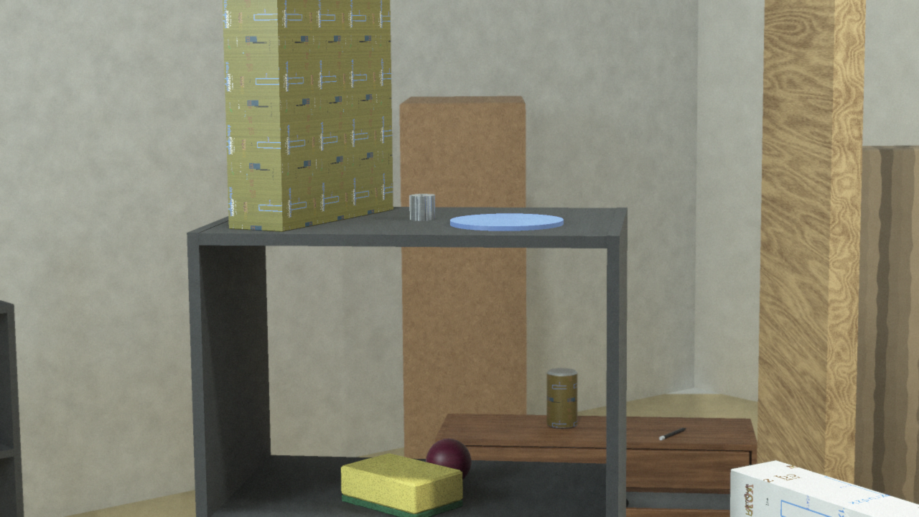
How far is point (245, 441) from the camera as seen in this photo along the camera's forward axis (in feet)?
5.01

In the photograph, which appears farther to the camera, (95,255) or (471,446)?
(95,255)

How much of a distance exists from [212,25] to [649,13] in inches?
69.85

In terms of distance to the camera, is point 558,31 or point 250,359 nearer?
point 250,359

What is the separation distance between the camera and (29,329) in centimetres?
436.9

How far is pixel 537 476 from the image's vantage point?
1535 mm

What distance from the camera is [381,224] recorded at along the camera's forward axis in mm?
1424

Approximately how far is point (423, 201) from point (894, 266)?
2622 millimetres

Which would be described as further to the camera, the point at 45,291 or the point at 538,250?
the point at 538,250

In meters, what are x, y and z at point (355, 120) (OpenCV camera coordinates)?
(-0.095, -0.126, 1.471)

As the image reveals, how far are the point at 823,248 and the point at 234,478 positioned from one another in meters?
1.13

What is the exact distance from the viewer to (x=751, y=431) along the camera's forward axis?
134.60 inches

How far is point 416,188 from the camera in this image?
4.25 m

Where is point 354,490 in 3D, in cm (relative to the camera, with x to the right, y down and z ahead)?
(-9.4, 20.8, 144.3)

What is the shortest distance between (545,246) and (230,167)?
0.28m

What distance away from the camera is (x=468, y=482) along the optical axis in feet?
4.98

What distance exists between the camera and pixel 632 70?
569.3 centimetres
